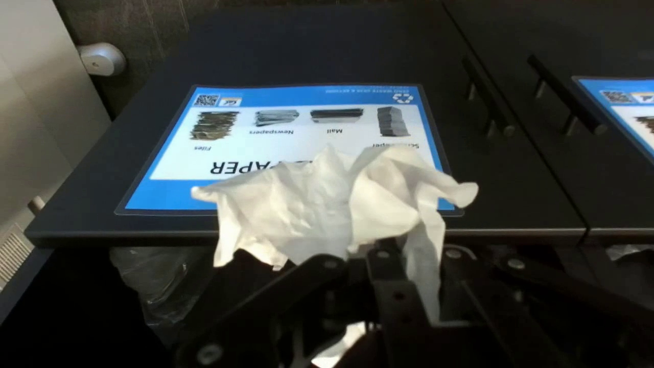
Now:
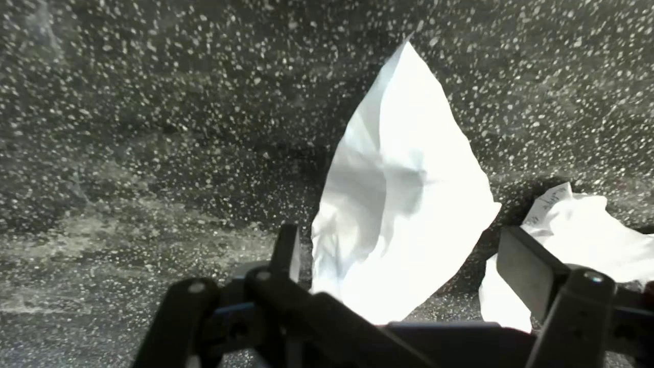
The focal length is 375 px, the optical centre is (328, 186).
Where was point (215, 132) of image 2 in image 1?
out of view
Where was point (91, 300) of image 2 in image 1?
out of view
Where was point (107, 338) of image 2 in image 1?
out of view
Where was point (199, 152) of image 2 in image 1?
out of view
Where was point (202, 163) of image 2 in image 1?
out of view
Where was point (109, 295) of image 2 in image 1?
out of view
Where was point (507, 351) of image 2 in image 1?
on the gripper
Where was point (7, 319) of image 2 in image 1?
out of view
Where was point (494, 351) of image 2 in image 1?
on the gripper
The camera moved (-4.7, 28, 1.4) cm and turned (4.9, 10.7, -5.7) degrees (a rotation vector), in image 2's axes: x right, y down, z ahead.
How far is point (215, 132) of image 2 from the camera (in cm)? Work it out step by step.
In image 1: out of view, so can't triangulate
Depth ≈ 19.3 cm
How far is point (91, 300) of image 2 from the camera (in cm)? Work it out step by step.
In image 1: out of view, so can't triangulate
Depth ≈ 26.8 cm
